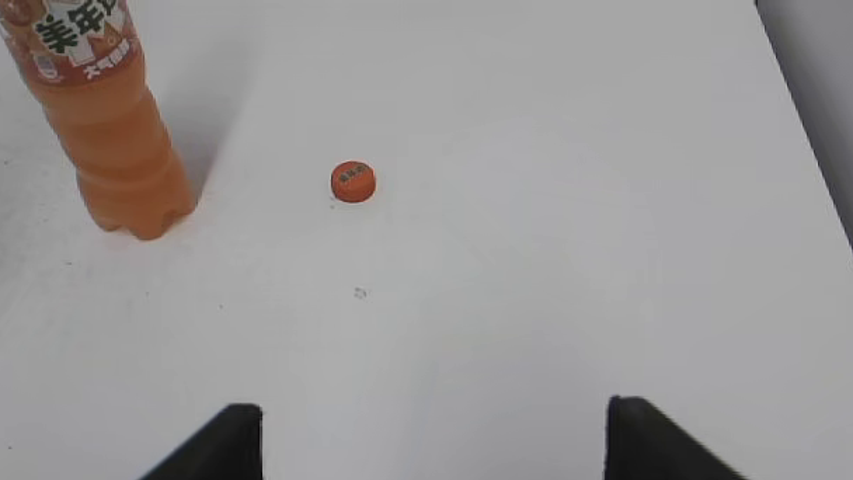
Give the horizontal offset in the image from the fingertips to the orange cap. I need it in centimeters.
left 5 cm
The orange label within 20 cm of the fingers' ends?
no
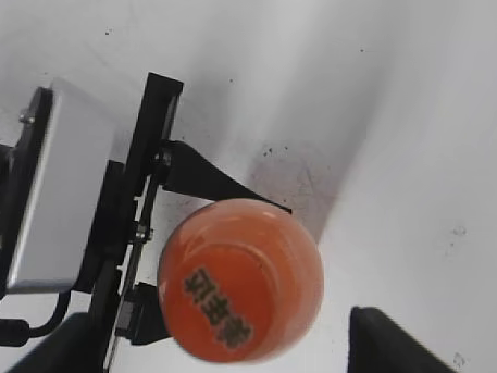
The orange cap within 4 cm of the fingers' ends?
yes
